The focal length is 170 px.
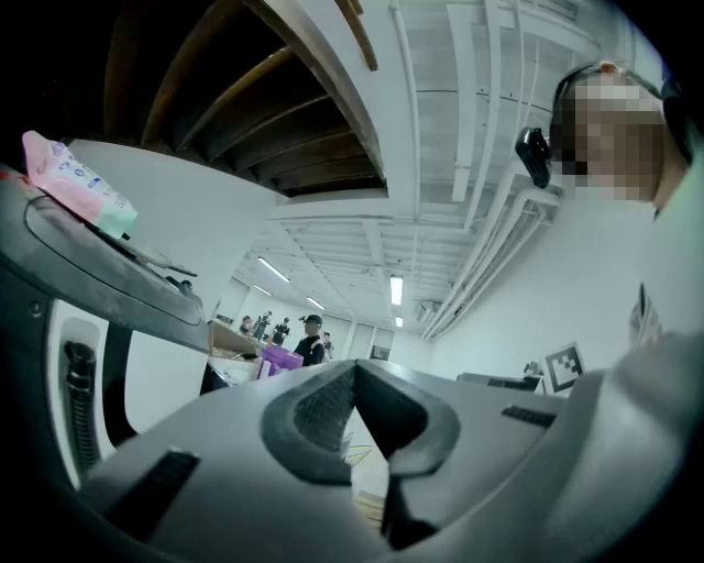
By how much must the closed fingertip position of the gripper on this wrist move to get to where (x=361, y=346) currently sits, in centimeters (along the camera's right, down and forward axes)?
(27.5, 212.0, 498.5)

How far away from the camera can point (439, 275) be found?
2513 mm

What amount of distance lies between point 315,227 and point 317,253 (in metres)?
0.772

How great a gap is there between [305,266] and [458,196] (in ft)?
10.765

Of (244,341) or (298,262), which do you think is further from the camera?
(298,262)

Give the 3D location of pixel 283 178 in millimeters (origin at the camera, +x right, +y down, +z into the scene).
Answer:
(-726, -1059, 1510)

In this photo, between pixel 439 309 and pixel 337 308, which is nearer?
pixel 439 309

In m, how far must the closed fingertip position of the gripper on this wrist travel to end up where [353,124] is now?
0.974

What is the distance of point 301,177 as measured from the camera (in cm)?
144.0

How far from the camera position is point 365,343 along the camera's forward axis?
5.118m

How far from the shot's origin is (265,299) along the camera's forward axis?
5.281m

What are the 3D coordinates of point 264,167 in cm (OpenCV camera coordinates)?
(-80.9, -103.2, 125.2)

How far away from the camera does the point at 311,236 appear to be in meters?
2.724

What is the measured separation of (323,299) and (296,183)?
4048 millimetres

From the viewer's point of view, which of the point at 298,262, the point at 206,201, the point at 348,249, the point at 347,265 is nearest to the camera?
the point at 206,201

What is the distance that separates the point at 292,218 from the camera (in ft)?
6.704

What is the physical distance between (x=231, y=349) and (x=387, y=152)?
191.4 centimetres

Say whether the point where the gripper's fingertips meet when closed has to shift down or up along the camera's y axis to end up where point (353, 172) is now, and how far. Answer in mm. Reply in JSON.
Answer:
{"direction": "up", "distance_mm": 961}

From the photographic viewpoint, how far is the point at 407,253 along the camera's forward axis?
2.360 m

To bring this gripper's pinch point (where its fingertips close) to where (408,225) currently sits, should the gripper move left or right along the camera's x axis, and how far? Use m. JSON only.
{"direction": "right", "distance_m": 0.526}

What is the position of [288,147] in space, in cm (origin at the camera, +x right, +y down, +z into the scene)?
(-42.4, -87.7, 89.2)

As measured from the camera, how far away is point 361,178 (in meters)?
1.452

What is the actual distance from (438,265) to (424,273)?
32.9cm

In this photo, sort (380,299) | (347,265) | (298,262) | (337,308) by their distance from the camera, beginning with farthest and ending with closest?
1. (337,308)
2. (380,299)
3. (298,262)
4. (347,265)

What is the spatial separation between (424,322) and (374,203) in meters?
3.695

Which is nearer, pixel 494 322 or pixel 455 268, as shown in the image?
pixel 494 322

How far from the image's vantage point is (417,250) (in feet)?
7.134
